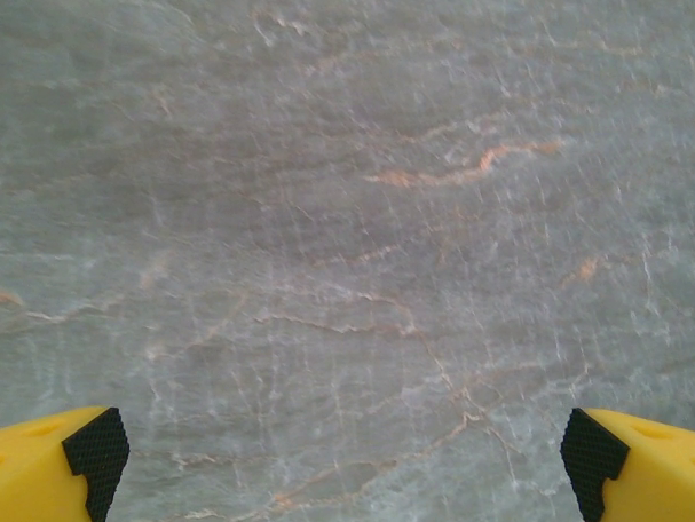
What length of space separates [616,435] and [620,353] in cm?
30.5

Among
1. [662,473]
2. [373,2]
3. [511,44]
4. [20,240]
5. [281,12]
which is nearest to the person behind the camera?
[662,473]

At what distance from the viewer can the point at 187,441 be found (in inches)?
9.20

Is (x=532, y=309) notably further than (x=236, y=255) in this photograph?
Yes

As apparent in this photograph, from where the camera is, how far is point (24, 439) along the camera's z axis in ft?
0.240

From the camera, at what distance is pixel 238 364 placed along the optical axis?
0.820ft

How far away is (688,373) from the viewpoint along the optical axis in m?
0.354

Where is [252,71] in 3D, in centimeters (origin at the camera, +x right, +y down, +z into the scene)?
(-6.2, -12.3, 29.1)

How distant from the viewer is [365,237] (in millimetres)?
291

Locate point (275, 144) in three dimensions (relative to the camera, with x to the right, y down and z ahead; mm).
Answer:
(-46, -74, 285)

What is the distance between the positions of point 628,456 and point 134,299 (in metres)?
0.231

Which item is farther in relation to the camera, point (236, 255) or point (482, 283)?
point (482, 283)

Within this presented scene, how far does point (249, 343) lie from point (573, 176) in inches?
11.10

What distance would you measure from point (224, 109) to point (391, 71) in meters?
0.125

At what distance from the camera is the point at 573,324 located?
0.329 m

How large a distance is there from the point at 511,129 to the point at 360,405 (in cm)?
23.7

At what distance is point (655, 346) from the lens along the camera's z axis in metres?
0.349

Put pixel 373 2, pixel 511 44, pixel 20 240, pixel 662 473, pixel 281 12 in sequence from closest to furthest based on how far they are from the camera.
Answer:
pixel 662 473 < pixel 20 240 < pixel 281 12 < pixel 373 2 < pixel 511 44

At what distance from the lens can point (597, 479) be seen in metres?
0.084

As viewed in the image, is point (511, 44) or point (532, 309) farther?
point (511, 44)

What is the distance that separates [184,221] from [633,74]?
1.348 ft

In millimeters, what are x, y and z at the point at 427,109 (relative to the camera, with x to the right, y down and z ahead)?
(58, -111, 329)

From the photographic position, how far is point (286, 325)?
0.863 ft
